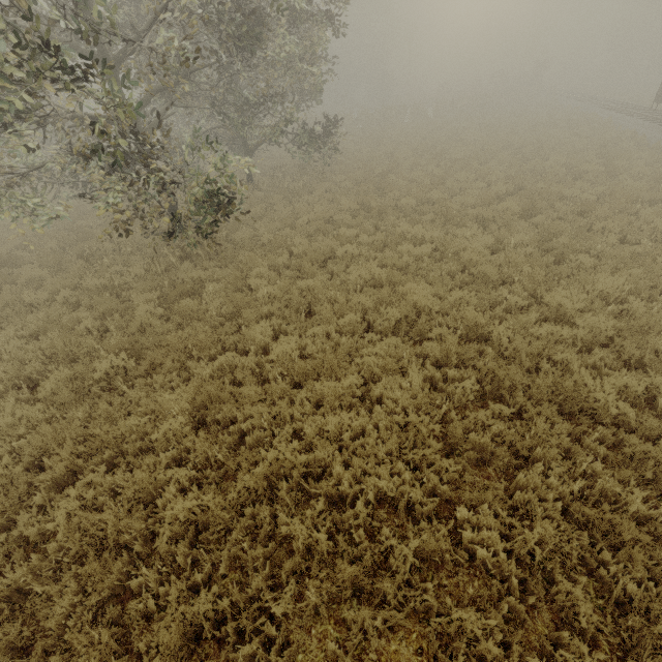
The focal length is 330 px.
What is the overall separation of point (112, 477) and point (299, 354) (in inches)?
141

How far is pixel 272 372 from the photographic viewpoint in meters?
6.00

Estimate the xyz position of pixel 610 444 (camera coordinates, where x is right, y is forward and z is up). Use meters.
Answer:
(3.94, 4.66, -1.59)

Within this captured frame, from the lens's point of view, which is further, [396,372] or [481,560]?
[396,372]

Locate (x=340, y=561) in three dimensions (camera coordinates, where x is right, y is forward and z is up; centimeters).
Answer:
(10, 346, -241)

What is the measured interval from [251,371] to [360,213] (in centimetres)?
827

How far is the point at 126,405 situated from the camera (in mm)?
5652

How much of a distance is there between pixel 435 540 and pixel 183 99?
1671 centimetres

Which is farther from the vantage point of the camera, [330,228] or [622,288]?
[330,228]

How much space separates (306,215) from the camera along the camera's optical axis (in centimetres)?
1199

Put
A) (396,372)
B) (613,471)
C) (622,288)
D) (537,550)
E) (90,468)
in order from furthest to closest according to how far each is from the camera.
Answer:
(622,288) → (396,372) → (90,468) → (613,471) → (537,550)

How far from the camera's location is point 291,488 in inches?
171

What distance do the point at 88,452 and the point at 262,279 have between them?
5024mm

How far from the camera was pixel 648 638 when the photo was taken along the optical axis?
2910 mm

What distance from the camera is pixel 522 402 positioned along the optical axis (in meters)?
5.15

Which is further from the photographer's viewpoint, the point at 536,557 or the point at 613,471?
the point at 613,471

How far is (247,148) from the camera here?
16.0m

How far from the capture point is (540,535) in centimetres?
346

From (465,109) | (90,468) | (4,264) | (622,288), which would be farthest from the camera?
(465,109)
